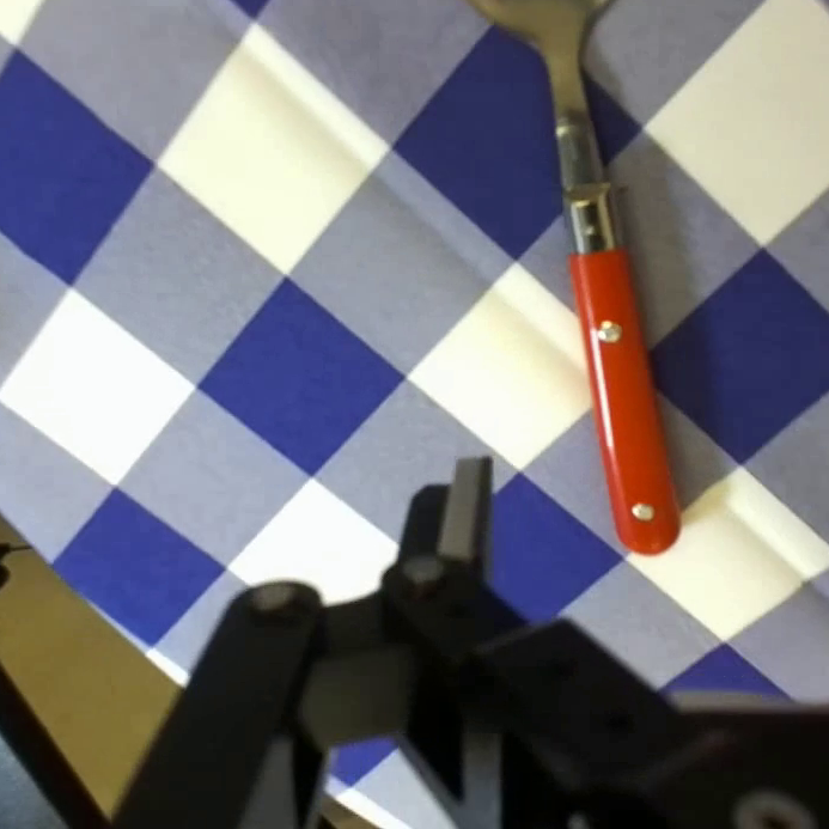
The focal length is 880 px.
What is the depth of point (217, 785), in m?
0.08
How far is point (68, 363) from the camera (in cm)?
24.4
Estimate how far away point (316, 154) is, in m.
0.21
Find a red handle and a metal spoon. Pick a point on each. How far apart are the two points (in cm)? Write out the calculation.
Red handle: at (646, 516), depth ~ 23.7 cm
Metal spoon: at (556, 17), depth ~ 19.3 cm
Difference in the image plane ~ 11.8 cm
Depth difference = 23.7 - 19.3 = 4.4 cm
Distance = sqrt(difference in the image plane**2 + depth difference**2) = sqrt(11.8**2 + 4.4**2) = 12.6 cm
